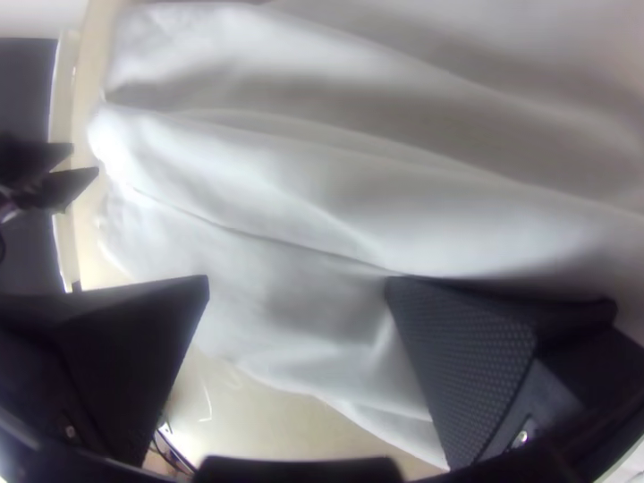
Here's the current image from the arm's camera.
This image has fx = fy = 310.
[INFO] depth gap the surface at 377,394 vs the surface at 404,131: 2.6 centimeters
[INFO] the creased shirt at pixel 264,207 distance to camera: 12.9 centimeters
[INFO] depth at the surface at 509,171: 8.8 centimeters
[INFO] nearer of the surface at 313,273 and the surface at 449,46: the surface at 449,46
[INFO] range the surface at 509,171 to the creased shirt at pixel 264,207: 9.8 centimeters
[INFO] depth reading for the surface at 317,189: 11.1 centimeters
